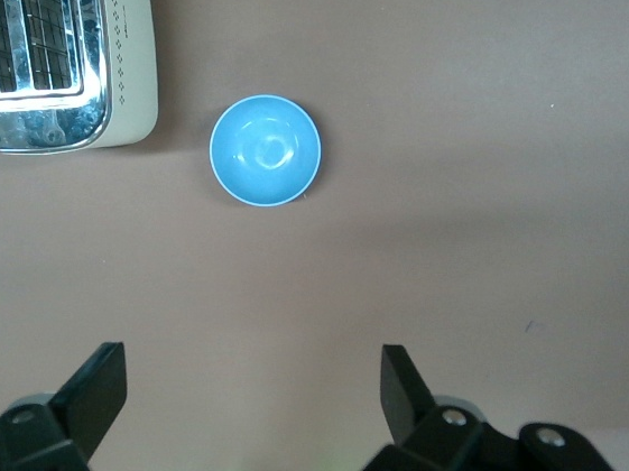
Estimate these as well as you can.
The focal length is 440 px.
* **true width of the blue bowl:** 137 mm.
